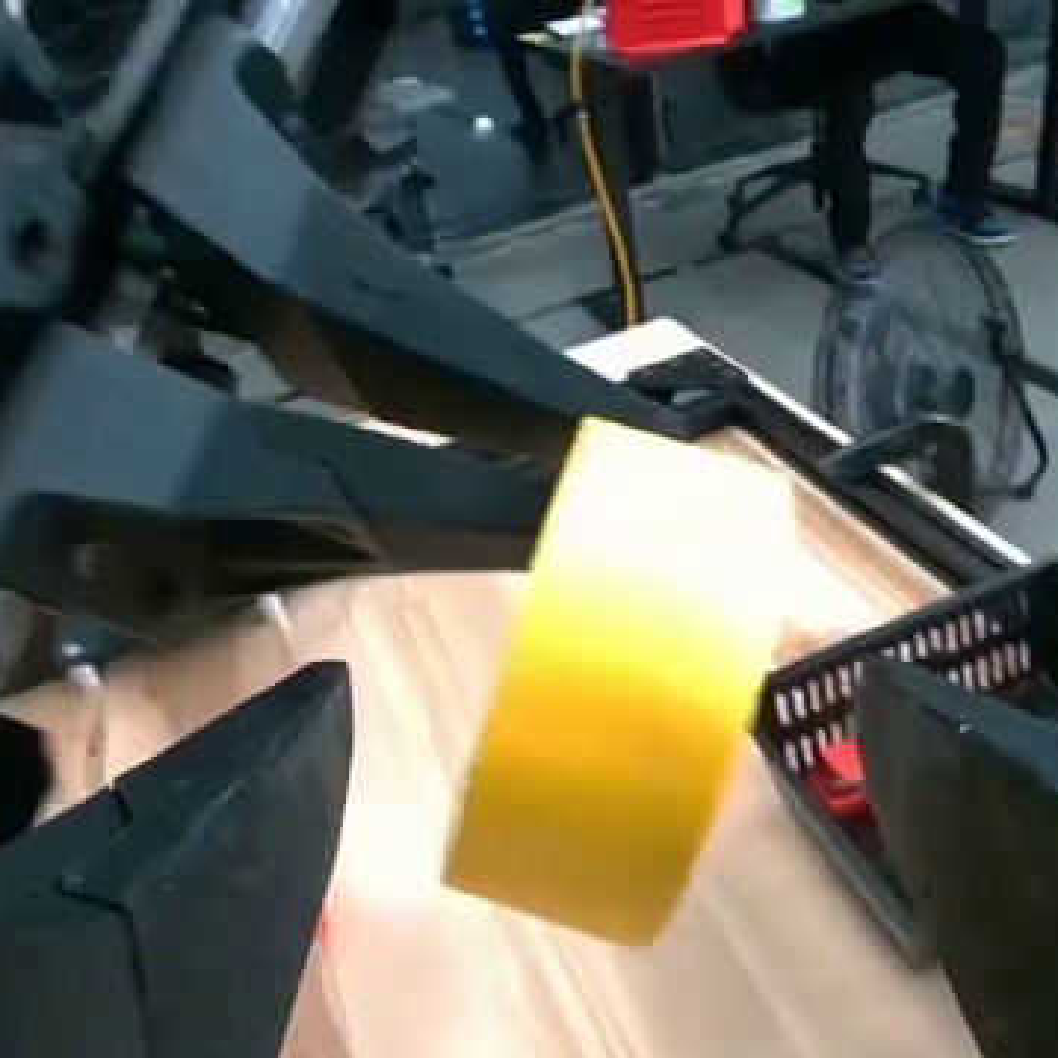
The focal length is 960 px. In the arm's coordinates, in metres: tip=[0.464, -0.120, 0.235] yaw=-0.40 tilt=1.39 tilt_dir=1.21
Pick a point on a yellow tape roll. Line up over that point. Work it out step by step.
Yellow tape roll: at (639, 660)
Spot straight below the gripper: (621, 699)
Error right in the image: about 0.003 m
Error up in the image: about -0.010 m, after correcting for the viewing angle (in raw pixels, the point is above the landing spot)
Image right, in the arm's axes = (cos(yaw), sin(yaw)) = (cos(-0.40), sin(-0.40)) = (0.921, -0.389)
Image up, in the arm's axes = (-sin(yaw), cos(yaw)) = (0.389, 0.921)
Move = error right * image right + error up * image up = 0.003 * (0.921, -0.389) + (-0.010) * (0.389, 0.921) = (-0.001, -0.010) m
New position = tip + move = (0.464, -0.120) + (-0.001, -0.010) = (0.463, -0.130) m
Length of the move = sqrt((-0.001)^2 + (-0.010)^2) = 0.010 m
Lined up to begin with (within 0.02 m)? 0.010 < 0.02, so yes
